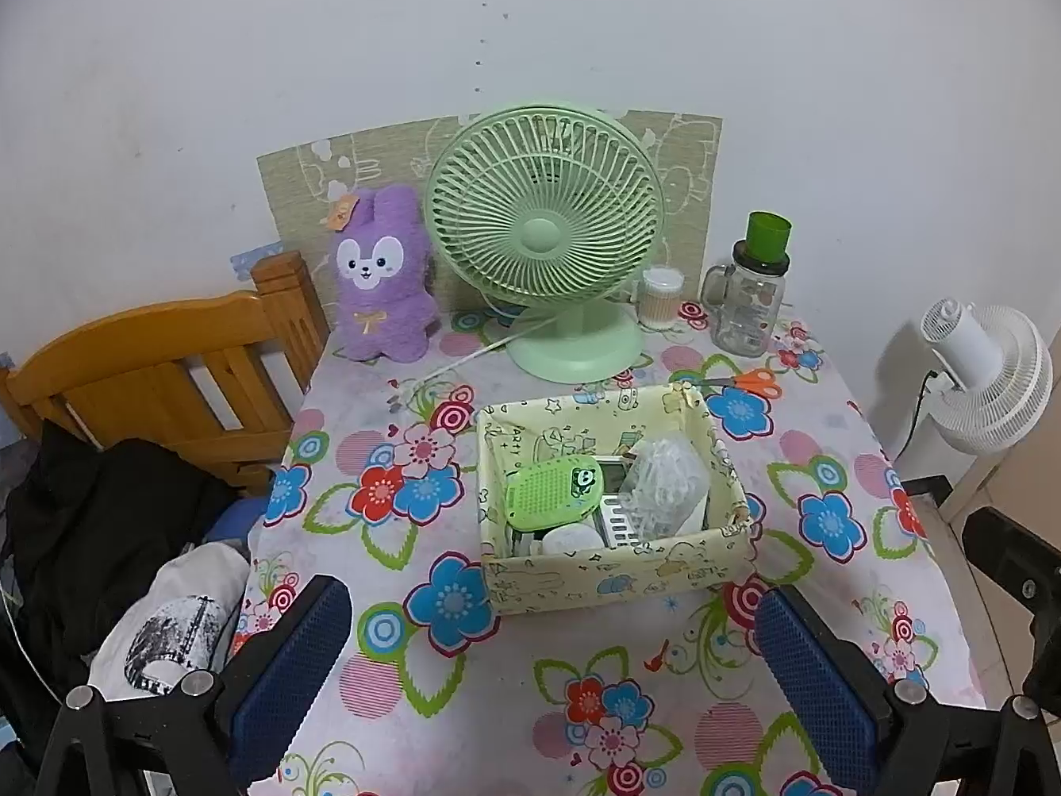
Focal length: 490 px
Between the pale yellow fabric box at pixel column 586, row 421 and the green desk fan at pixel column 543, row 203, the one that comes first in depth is the green desk fan.
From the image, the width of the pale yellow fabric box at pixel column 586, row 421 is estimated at 0.199 metres.
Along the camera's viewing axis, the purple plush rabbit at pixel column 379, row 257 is 0.534 metres out.
